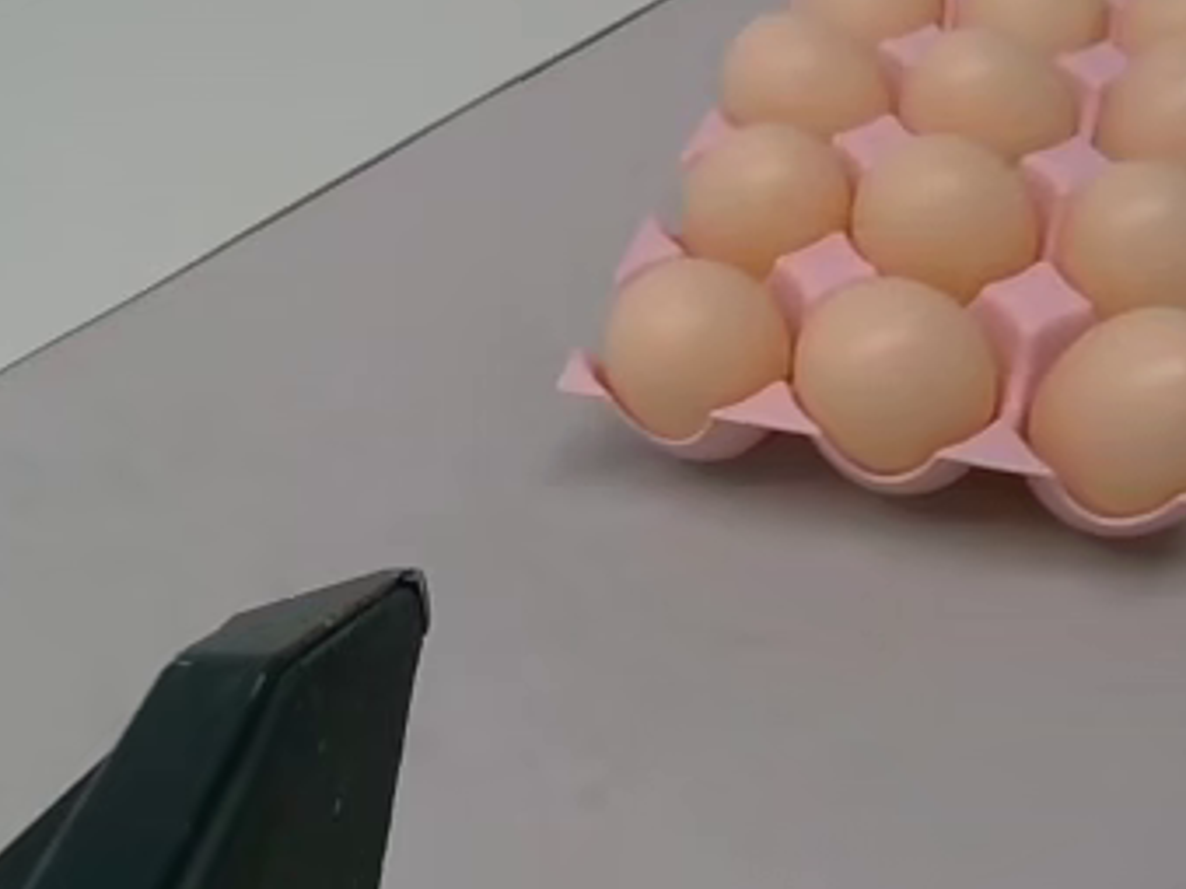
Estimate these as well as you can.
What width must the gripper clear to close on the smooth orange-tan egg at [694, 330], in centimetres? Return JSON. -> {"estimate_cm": 3.6}
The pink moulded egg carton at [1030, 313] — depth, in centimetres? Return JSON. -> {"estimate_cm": 27.9}
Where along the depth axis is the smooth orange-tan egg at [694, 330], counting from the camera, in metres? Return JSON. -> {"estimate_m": 0.272}
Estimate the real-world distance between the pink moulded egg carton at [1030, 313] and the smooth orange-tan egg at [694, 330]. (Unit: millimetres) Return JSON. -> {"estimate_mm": 68}
